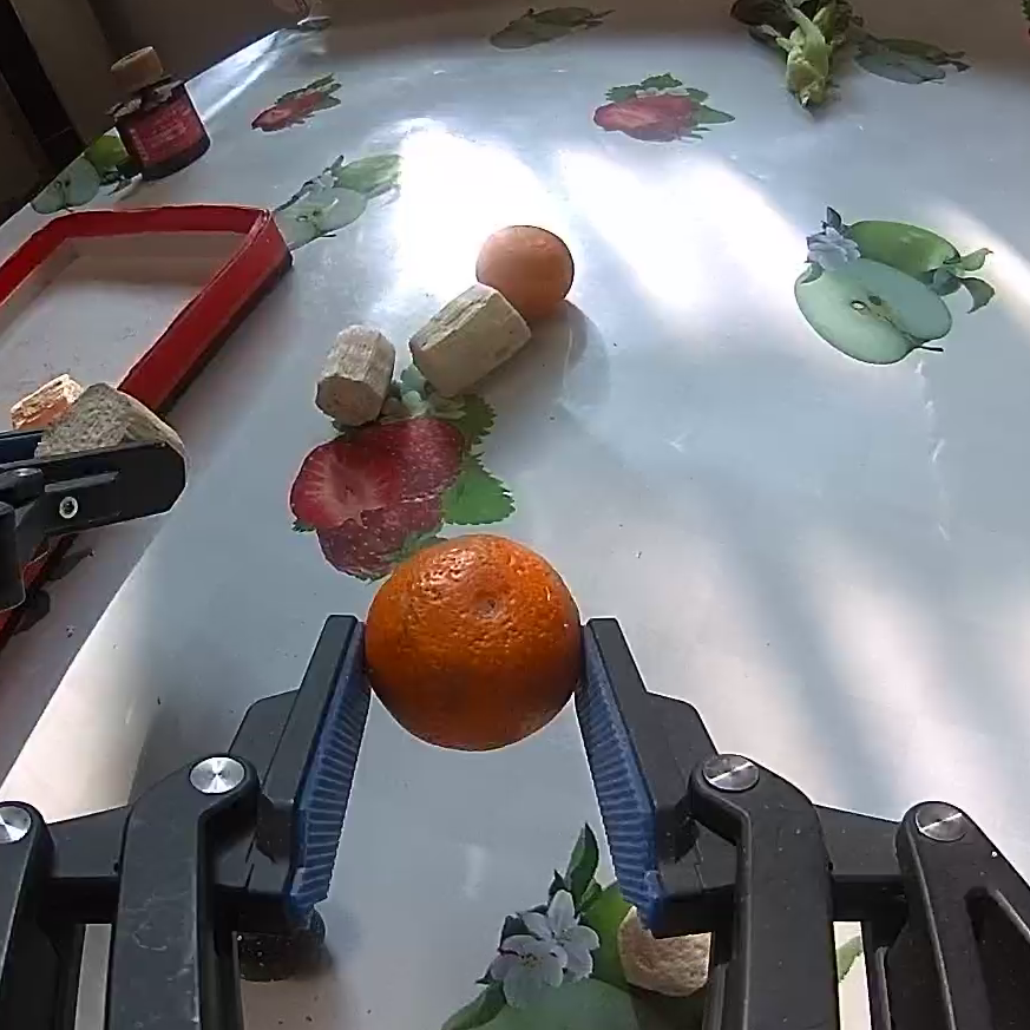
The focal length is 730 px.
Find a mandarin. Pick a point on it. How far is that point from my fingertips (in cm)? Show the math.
Where the fingertips would meet: pixel (473, 650), depth ≈ 12.9 cm
Mandarin: pixel (473, 642), depth ≈ 10.5 cm
Ahead = object depth − fingertip depth = 10.5 − 12.9 = -2.4 cm
Right of the fingertips ≈ 0.0 cm
Down from the fingertips ≈ -0.8 cm
Distance = √(ahead² + right² + down²) = √((-2.4)² + 0.0² + (-0.8)²) = 2.5 cm
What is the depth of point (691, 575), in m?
0.184
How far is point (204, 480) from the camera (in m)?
0.249
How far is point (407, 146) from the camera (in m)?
0.383
